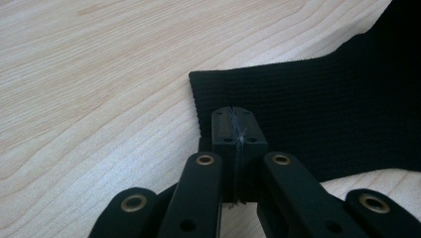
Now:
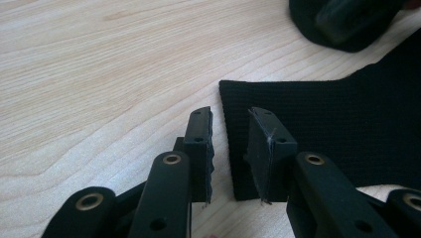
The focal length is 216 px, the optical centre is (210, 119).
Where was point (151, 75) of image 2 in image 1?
[123, 69]
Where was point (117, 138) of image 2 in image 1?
[86, 137]
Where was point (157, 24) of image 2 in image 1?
[132, 14]
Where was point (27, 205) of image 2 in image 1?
out of view
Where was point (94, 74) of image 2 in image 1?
[66, 72]
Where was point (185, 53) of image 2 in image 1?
[160, 42]
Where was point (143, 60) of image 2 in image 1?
[116, 54]
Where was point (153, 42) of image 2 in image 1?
[127, 33]
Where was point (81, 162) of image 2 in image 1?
[49, 163]
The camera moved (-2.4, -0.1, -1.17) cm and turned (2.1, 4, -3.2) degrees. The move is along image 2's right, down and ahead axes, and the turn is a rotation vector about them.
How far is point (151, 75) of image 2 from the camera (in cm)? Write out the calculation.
Match in image 1: (123, 69)
Lens distortion: small
Corrected for the turn = (123, 69) rotated by (-2.1, -4, 3.2) degrees = (109, 71)
Shift in x = 109 − 151 = -42 px
Pixels from centre = 109 − 210 = -101 px
Depth = (focal length × move right − pixels from centre × move ahead) / shift = (216 × (-2.4) − (-101) × (-1.17)) / (-42) = (-518.4 − 118.17) / (-42) = -636.57 / (-42) = 15.2 cm
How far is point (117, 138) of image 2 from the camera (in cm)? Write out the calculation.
Match in image 1: (86, 137)
Lens distortion: small
Corrected for the turn = (86, 137) rotated by (-2.1, -4, 3.2) degrees = (64, 138)
Shift in x = 64 − 117 = -53 px
Pixels from centre = 64 − 210 = -146 px
Depth = (focal length × move right − pixels from centre × move ahead) / shift = (216 × (-2.4) − (-146) × (-1.17)) / (-53) = (-518.4 − 170.82) / (-53) = -689.22 / (-53) = 13.0 cm
